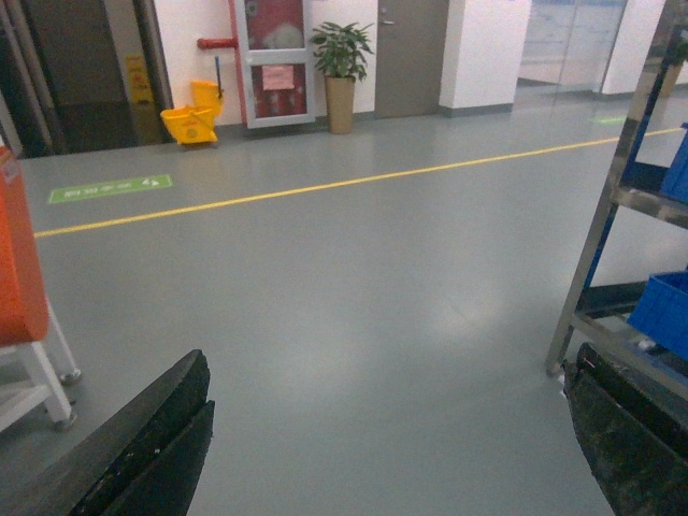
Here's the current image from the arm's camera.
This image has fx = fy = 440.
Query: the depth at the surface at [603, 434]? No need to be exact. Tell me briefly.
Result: Maybe 0.09 meters.
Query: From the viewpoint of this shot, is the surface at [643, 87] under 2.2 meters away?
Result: Yes
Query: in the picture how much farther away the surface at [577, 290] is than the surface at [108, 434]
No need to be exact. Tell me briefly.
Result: It's 1.25 meters deeper.
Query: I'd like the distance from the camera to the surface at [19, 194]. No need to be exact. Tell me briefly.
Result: Around 1.00 meters.
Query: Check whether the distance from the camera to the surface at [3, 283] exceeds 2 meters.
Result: No
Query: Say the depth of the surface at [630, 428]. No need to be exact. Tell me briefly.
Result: About 0.08 meters.
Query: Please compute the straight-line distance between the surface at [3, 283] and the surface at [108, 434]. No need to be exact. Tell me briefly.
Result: My estimate is 1.12 meters.
